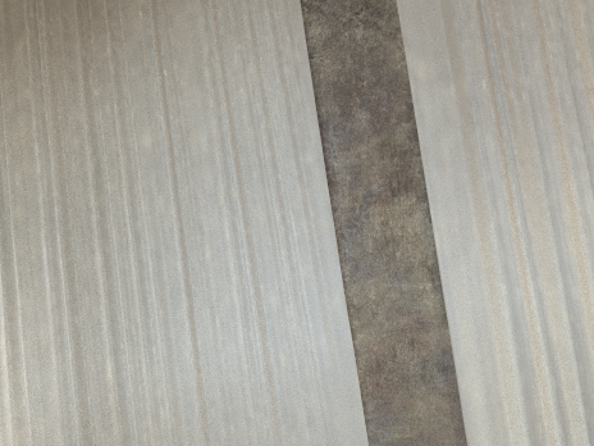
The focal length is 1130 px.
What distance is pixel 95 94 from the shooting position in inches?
481

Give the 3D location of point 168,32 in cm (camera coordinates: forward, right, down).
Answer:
(1203, -136, -199)

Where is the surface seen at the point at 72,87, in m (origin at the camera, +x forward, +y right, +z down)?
(12.31, -2.45, -1.47)

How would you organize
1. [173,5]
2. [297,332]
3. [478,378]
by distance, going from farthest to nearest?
[173,5] > [297,332] > [478,378]

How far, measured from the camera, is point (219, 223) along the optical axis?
37.0 ft

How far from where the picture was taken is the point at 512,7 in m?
10.8

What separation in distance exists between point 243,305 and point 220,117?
1988 millimetres

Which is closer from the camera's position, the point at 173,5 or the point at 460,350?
the point at 460,350

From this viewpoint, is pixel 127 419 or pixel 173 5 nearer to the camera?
pixel 127 419

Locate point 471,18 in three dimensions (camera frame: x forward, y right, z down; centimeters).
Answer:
(1081, 159, -186)

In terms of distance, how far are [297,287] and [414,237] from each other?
1185 millimetres

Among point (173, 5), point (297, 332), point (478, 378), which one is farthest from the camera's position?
point (173, 5)

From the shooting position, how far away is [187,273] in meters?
11.2

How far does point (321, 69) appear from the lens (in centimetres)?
1146

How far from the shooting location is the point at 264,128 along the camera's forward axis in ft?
37.1

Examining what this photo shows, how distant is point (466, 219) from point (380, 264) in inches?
36.1

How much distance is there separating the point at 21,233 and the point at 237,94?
9.20 feet

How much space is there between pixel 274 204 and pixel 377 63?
1684 millimetres

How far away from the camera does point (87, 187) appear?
39.1 feet

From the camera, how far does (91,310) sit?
11528 mm

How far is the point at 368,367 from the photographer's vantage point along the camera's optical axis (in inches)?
413

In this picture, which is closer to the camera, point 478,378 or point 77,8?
point 478,378

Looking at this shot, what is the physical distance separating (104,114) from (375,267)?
11.4 ft
